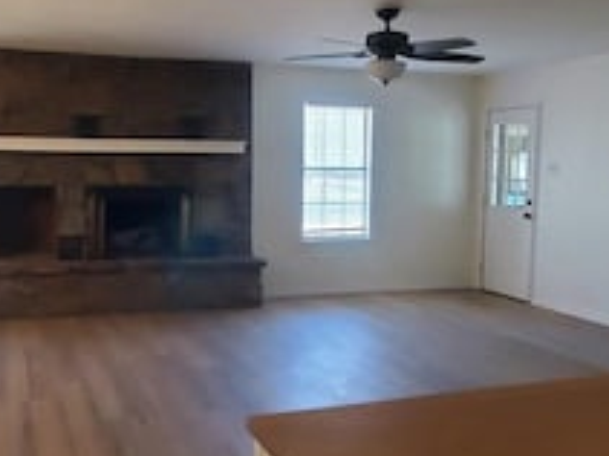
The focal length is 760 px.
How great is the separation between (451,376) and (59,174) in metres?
3.85

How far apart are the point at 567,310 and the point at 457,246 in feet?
5.02

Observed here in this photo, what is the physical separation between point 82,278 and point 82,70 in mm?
1838

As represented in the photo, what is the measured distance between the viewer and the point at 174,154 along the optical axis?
6.96m

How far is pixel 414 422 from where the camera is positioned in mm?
1487

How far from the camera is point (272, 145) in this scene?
7.39m

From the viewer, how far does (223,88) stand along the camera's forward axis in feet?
23.3

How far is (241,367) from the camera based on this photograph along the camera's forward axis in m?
4.90

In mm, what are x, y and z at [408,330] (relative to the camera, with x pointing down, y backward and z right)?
(824, -6149, 821)

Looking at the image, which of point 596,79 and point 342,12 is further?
point 596,79

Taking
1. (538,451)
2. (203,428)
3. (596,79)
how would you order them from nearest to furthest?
(538,451)
(203,428)
(596,79)

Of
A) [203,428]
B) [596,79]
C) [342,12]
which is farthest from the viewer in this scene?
[596,79]

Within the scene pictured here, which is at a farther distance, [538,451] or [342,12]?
[342,12]

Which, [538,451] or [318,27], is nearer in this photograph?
[538,451]

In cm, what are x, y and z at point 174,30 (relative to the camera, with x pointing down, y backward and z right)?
(-143, -542, -95)

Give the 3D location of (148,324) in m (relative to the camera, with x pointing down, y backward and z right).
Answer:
(0.79, -6.16, -1.29)

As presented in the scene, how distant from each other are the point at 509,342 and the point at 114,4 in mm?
3728

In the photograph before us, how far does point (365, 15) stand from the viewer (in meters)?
4.76

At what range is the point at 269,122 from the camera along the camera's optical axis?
7.35 m

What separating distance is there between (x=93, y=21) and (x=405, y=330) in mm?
3341

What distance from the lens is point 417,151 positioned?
7921mm

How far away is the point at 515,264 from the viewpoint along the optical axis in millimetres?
7641

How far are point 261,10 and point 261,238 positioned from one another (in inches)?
124
